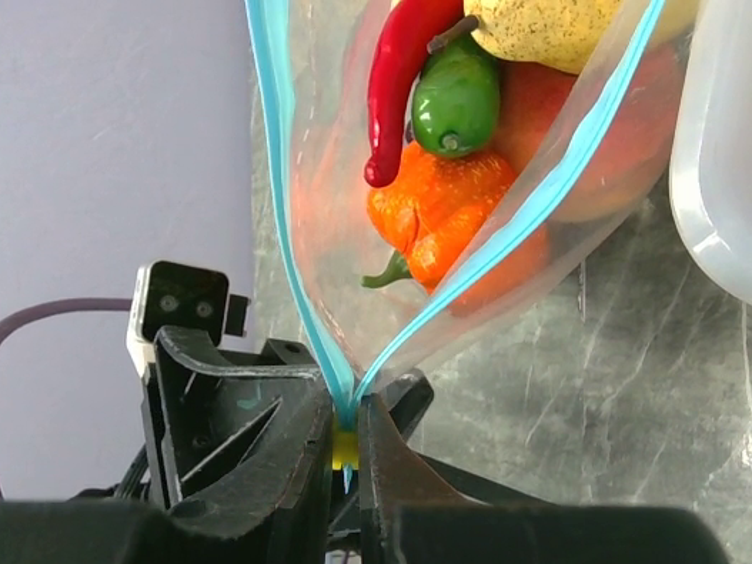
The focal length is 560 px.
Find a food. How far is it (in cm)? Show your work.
Location: (458, 96)
Edge pixels: (455, 40), (455, 156)
Span in pixels = 156 - 40 = 116 px
Real span ≈ 3.5 cm
Distance = focal length × real span / span in pixels = 560 × 3.5 / 116 = 16.9 cm
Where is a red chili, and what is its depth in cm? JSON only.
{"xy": [398, 32], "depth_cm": 17.5}
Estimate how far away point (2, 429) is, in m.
0.615
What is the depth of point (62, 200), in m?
0.635
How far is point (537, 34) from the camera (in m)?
0.162
